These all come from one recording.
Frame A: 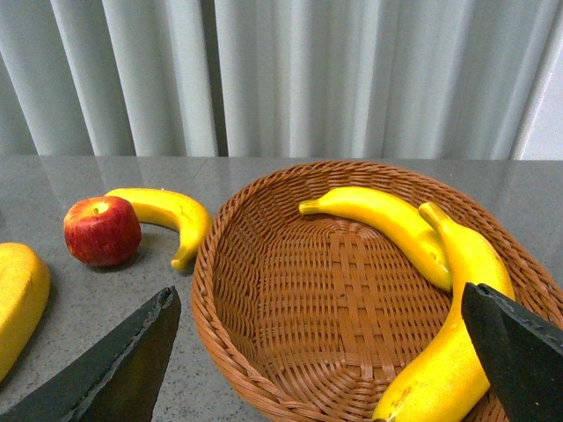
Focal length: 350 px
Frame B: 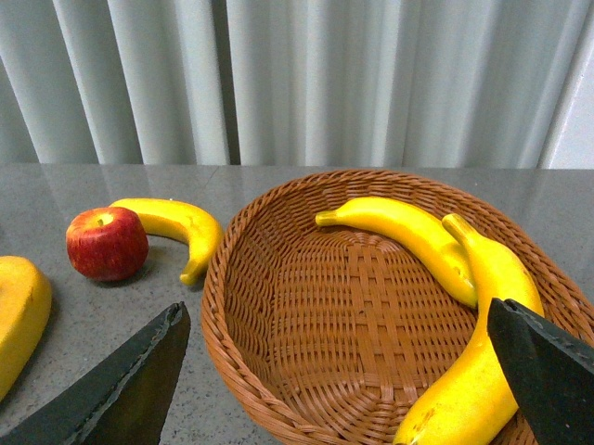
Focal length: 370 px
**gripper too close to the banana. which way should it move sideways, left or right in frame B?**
Right.

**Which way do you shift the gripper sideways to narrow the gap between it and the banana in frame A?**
Left.

